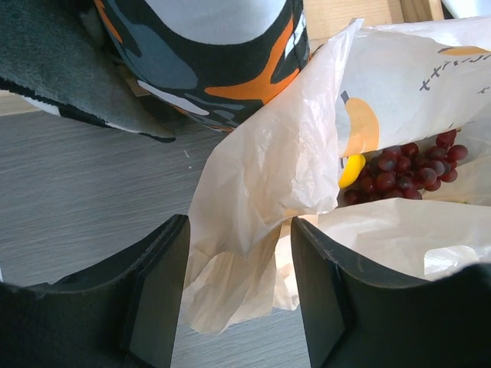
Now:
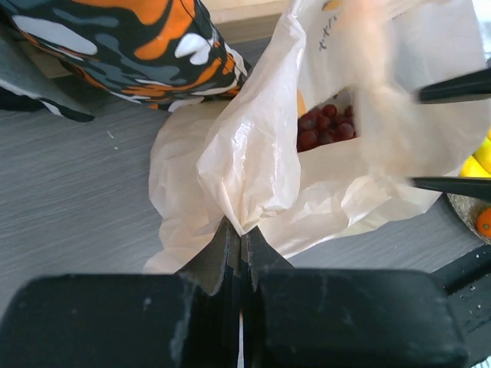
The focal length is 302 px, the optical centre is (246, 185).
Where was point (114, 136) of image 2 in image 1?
[190, 155]
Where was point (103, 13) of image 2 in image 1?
[235, 100]
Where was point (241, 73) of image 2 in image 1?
hidden
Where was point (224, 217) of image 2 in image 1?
moved
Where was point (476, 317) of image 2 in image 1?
out of view
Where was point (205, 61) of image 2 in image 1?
hidden
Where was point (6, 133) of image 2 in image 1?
[96, 144]
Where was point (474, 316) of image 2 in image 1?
out of view
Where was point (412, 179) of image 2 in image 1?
out of view
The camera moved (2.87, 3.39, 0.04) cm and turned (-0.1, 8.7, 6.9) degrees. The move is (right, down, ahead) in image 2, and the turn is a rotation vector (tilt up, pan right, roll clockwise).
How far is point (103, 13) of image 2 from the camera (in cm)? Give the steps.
In image 1: (235, 100)
Lens distortion: small
Corrected for the turn = (235, 100) rotated by (0.1, -8.7, -6.9) degrees = (178, 103)
Parallax in y = 103 - 13 = 90 px
Pixels from centre = 103 - 185 = -82 px
Depth = (focal length × move down - pixels from centre × move ahead) / parallax = (302 × 3.39 - (-82) × 0.04) / 90 = (1023.78 - (-3.28)) / 90 = 1027.06 / 90 = 11.4 cm
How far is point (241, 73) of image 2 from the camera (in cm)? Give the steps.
In image 1: hidden, so can't triangulate
Depth ≈ 25.7 cm
